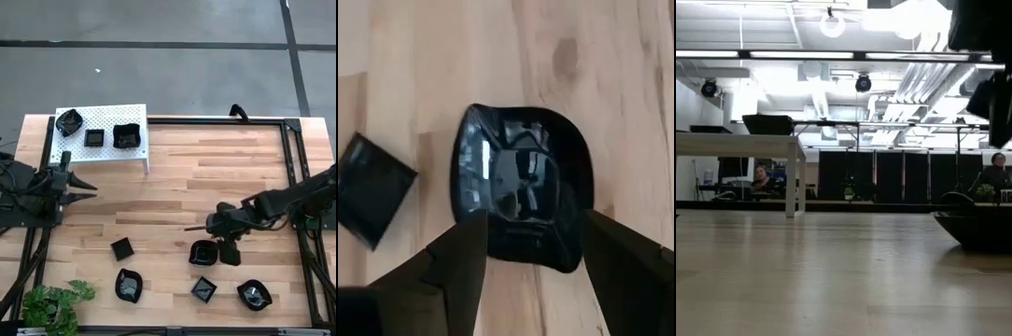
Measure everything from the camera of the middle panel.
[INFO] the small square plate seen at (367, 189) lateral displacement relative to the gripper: left by 0.111 m
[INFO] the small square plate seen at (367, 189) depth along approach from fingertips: 0.098 m
